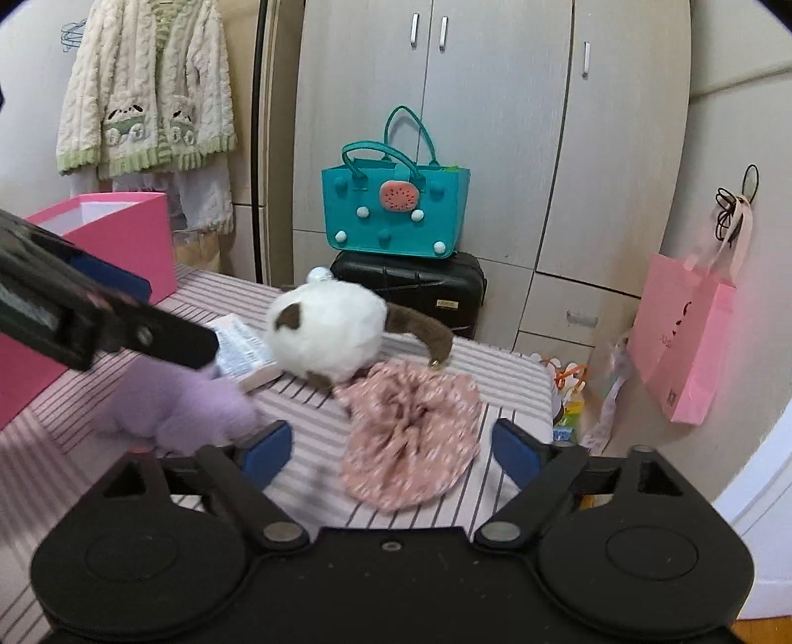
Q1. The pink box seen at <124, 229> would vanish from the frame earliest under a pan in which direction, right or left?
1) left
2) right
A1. 2)

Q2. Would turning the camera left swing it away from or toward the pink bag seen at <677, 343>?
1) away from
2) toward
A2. 1)

